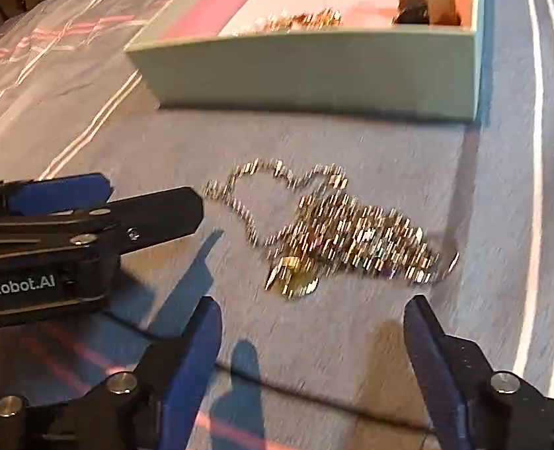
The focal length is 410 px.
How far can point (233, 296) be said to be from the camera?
156mm

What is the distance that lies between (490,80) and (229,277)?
0.16 m

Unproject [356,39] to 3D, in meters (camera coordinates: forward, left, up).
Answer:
(0.156, -0.033, 0.078)

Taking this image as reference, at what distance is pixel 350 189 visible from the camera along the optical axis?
168 mm

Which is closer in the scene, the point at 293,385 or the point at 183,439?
the point at 183,439

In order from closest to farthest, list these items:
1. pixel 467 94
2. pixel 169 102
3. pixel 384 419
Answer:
pixel 384 419
pixel 467 94
pixel 169 102

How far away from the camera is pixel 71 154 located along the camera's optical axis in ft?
0.91

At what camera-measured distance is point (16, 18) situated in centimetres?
87.9

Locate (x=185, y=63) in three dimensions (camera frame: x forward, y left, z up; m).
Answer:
(0.212, 0.053, 0.089)

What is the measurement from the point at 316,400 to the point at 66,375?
0.365 ft

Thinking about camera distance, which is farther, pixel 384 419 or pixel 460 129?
pixel 460 129

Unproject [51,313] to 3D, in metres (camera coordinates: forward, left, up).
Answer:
(0.096, 0.061, -0.025)

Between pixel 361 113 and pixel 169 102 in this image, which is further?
pixel 169 102

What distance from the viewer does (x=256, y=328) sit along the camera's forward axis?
14.6 centimetres

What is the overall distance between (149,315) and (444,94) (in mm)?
159

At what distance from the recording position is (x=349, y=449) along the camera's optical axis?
109 millimetres

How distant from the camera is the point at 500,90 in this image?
0.17 meters

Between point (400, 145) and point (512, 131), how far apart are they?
52 millimetres

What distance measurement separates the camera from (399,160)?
16.8 centimetres

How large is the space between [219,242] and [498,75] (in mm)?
160

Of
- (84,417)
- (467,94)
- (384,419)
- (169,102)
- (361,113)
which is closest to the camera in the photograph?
(84,417)

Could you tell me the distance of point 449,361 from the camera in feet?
0.27

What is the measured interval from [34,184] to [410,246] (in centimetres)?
18.1
